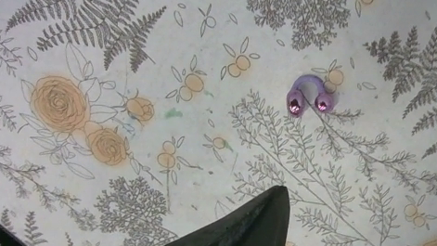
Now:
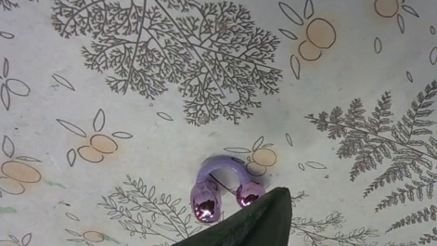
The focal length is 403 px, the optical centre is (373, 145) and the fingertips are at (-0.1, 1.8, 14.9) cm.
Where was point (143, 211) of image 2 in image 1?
[254, 121]
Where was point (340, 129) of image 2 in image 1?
[385, 55]
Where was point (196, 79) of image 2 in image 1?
[301, 16]
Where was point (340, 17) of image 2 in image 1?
out of view
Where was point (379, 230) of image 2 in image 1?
[416, 156]
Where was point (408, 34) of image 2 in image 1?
out of view
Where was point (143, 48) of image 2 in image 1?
out of view
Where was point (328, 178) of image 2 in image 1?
[377, 98]
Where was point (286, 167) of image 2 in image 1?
[349, 86]
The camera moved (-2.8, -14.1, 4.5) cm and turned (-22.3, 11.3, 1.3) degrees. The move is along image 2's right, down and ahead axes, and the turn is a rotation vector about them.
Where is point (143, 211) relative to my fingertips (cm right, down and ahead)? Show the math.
Same point in image 1: (254, 121)
Lens distortion: small
Without the rotation = (254, 121) rotated by (22.3, -11.3, -1.3) degrees = (138, -55)
Parallax in y = -55 - 211 = -266 px
Pixels from centre = -55 - 145 = -200 px
Depth = (focal length * move down - pixels from centre * move ahead) / parallax = (403 * (-14.1) - (-200) * 4.5) / (-266) = (-5682.3 - (-900)) / (-266) = -4782.3 / (-266) = 18.0 cm
Right of the camera = (x - centre x) * depth / focal length = (143 - 373) * 18.0 / 403 = -10.3 cm
Down from the camera = (y - centre y) * depth / focal length = (211 - 145) * 18.0 / 403 = 2.9 cm
Offset = (right, down, depth) - fingertips = (-10.3, 2.9, 18.0) - (-0.1, 1.8, 14.9) = (-10.2, 1.1, 3.1) cm
Between the fingers? no
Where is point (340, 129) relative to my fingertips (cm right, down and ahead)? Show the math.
Same point in image 1: (385, 55)
Lens distortion: small
Without the rotation = (385, 55) rotated by (22.3, -11.3, -1.3) degrees = (294, -139)
Parallax in y = -139 - 129 = -268 px
Pixels from centre = -139 - 145 = -284 px
Depth = (focal length * move down - pixels from centre * move ahead) / parallax = (403 * (-14.1) - (-284) * 4.5) / (-268) = (-5682.3 - (-1278)) / (-268) = -4404.3 / (-268) = 16.4 cm
Right of the camera = (x - centre x) * depth / focal length = (340 - 373) * 16.4 / 403 = -1.3 cm
Down from the camera = (y - centre y) * depth / focal length = (129 - 145) * 16.4 / 403 = -0.7 cm
Offset = (right, down, depth) - fingertips = (-1.3, -0.7, 16.4) - (-0.1, 1.8, 14.9) = (-1.2, -2.5, 1.5) cm
Between the fingers? no
